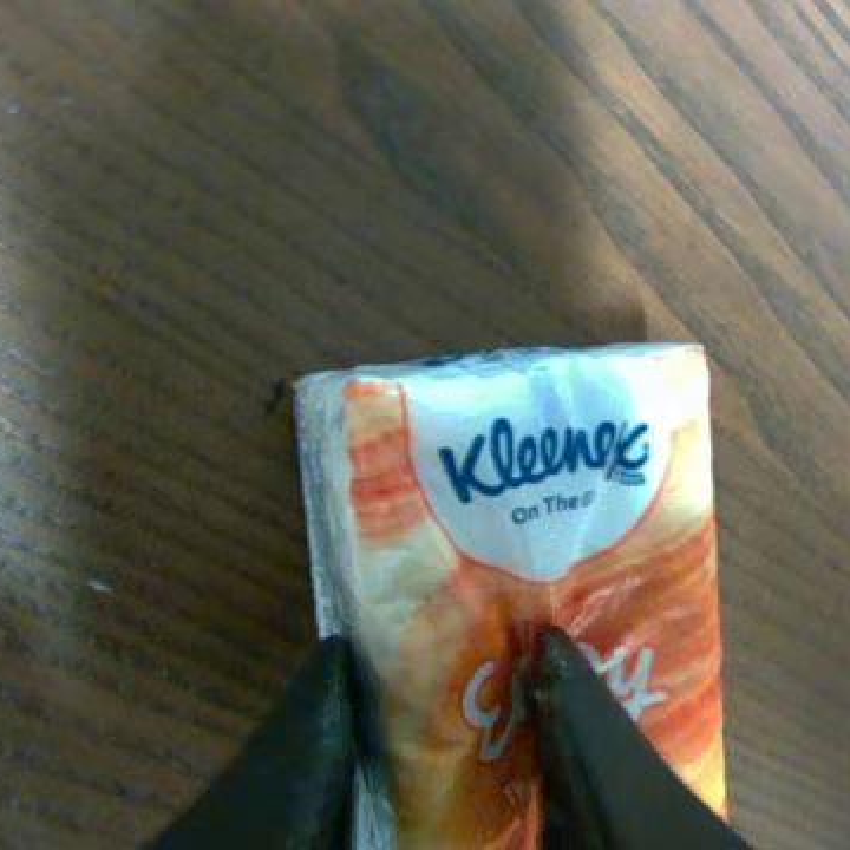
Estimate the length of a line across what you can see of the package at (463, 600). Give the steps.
True size ≈ 5.4 cm
Endpoints: (317, 608), (715, 589)
Size in pixels = sqrt((715 - 317)^2 + (608 - 589)^2) = 398 px
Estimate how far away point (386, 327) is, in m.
0.109
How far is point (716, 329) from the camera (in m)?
0.137
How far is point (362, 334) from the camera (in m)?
0.107
